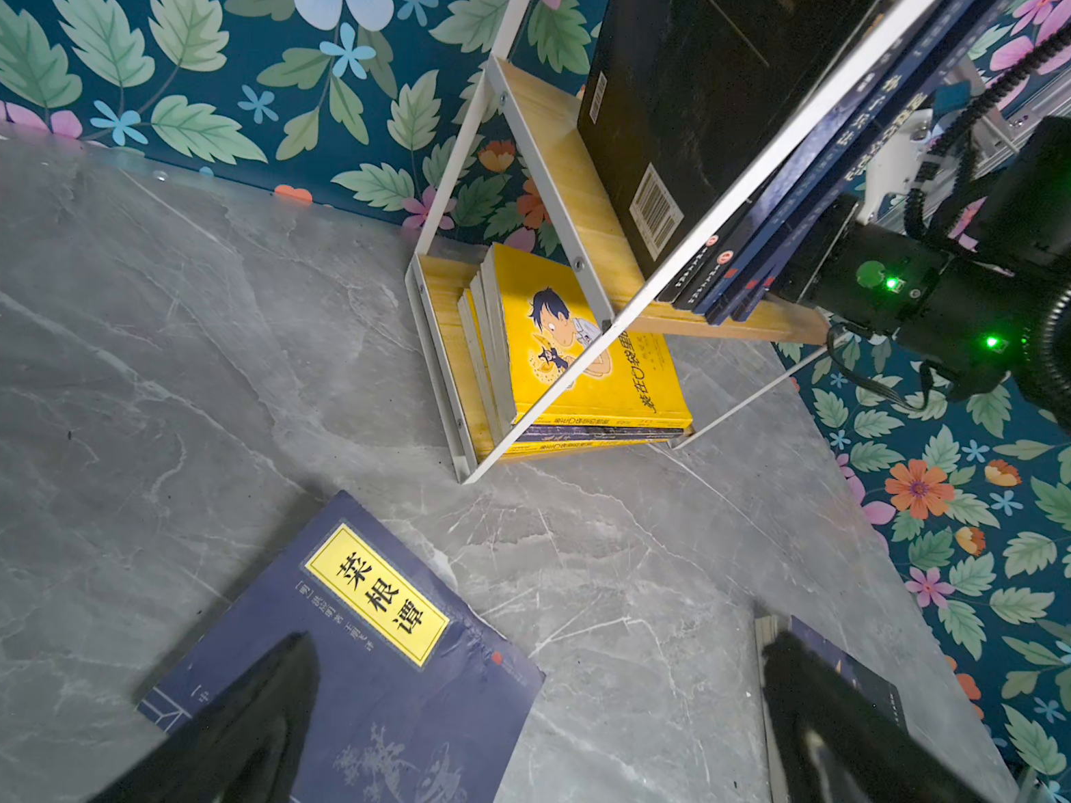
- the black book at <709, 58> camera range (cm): 20.3
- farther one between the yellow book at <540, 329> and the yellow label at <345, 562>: yellow book
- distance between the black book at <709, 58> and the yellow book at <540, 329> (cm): 21.6
